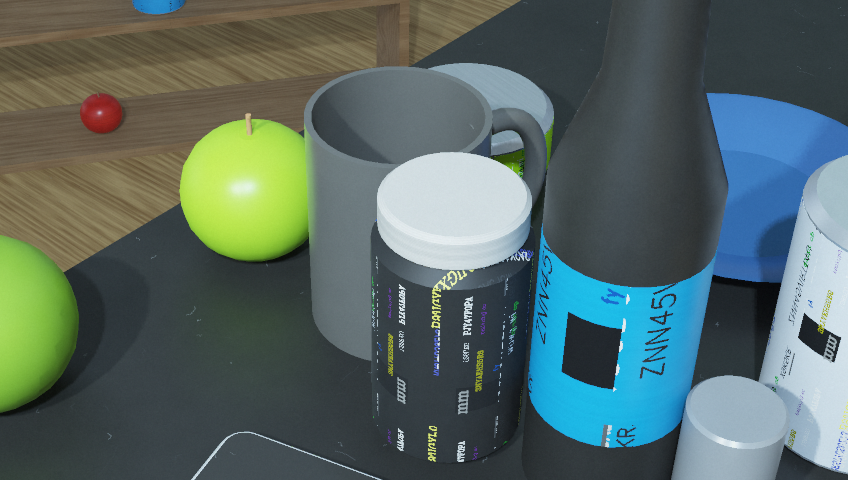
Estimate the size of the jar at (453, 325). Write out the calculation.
Physical size ≈ 12.1 cm
Edge pixels: (453, 152), (453, 462)
Apparent size = 462 - 152 = 310 px
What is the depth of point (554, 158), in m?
0.446
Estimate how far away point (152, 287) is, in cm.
61.3
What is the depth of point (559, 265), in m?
0.451
